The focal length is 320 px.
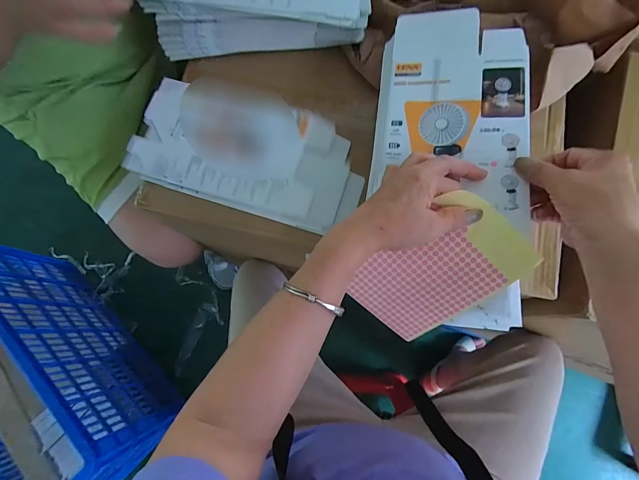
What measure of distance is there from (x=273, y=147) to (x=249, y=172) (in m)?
0.048

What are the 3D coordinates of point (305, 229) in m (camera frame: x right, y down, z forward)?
(-0.018, -0.014, 0.421)

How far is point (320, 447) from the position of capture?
0.333 metres

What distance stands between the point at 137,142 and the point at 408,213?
38.7 cm

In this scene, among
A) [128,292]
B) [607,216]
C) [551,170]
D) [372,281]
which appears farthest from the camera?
[128,292]

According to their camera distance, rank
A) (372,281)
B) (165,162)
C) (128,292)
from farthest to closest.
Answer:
(128,292) → (165,162) → (372,281)

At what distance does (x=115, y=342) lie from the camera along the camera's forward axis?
98.8 centimetres

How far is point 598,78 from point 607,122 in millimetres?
80

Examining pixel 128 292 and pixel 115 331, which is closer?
pixel 115 331

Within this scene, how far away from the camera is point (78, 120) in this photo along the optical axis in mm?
546

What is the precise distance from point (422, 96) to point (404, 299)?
23.2 centimetres

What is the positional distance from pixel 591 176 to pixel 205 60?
1.675ft

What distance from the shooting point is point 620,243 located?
0.237 m

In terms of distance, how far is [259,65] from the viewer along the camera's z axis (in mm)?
502

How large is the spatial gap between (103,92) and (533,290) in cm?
72.8

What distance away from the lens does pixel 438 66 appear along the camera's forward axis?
379 millimetres

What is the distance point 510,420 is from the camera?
1.479 ft

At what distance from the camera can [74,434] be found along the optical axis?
63.1 centimetres

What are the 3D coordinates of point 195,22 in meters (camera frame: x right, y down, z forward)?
(-0.176, -0.308, 0.458)

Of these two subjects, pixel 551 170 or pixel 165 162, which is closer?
pixel 551 170

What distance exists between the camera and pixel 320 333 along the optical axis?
284 millimetres

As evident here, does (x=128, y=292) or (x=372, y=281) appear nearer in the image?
(x=372, y=281)

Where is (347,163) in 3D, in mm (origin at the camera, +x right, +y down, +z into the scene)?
(38, -103, 439)
